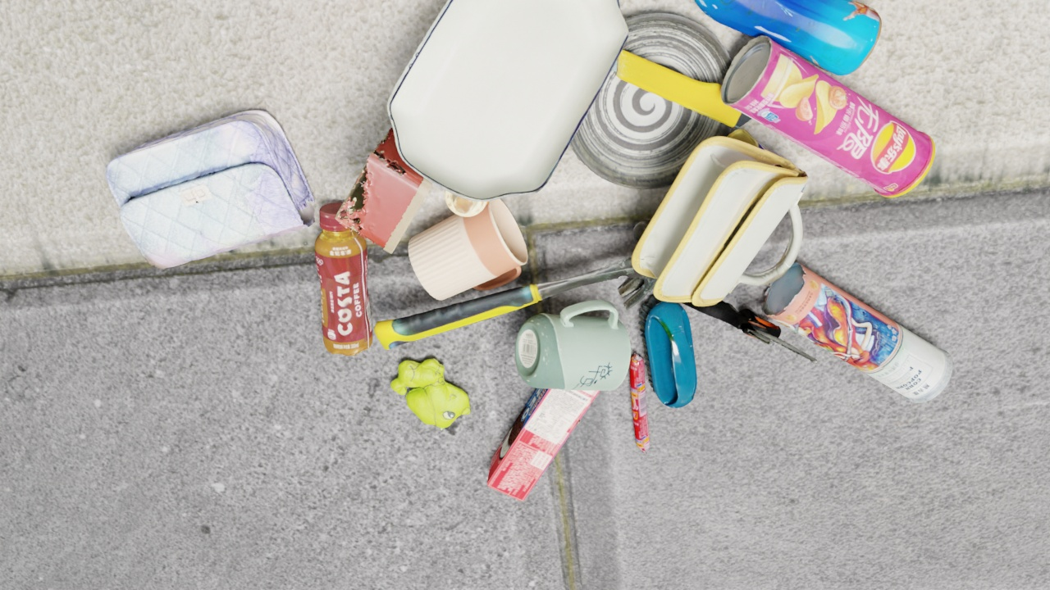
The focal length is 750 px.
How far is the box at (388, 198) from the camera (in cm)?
74.0
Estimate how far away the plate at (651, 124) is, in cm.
76.9
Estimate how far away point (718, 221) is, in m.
0.712
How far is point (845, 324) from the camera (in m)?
0.818
